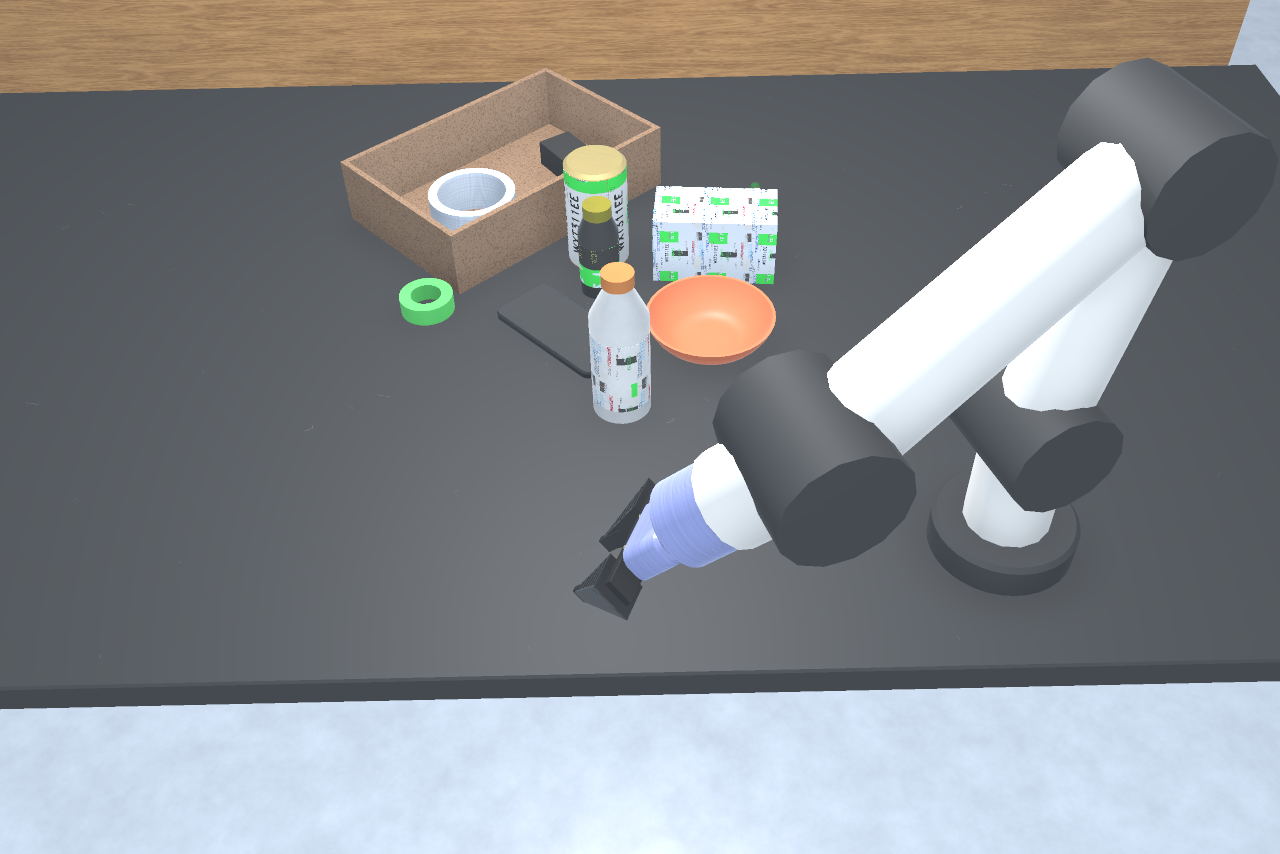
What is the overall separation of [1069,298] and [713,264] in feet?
1.876

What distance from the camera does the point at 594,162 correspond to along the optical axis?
4.163 feet

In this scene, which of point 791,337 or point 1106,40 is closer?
point 791,337

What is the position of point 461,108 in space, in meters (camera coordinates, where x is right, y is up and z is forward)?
(-0.209, 0.373, 1.445)

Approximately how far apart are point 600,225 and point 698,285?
118 millimetres

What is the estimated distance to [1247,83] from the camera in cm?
160.4

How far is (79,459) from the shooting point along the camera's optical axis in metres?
1.144

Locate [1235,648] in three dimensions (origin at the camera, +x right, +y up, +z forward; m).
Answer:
(0.468, -0.174, 0.971)

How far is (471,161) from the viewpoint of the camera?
1.494 metres

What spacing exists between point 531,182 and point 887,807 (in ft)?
2.988

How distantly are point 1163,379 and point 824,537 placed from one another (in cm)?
61.1

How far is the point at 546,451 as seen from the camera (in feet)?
3.744

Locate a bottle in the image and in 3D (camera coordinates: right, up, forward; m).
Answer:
[596,242], at (-0.044, 0.187, 1.252)

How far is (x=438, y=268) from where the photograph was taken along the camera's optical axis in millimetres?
1318

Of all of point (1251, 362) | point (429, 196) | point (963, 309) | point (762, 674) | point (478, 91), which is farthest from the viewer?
point (478, 91)

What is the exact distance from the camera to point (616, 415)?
3.802 feet

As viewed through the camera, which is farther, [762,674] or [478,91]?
[478,91]

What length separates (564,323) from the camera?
4.139 feet
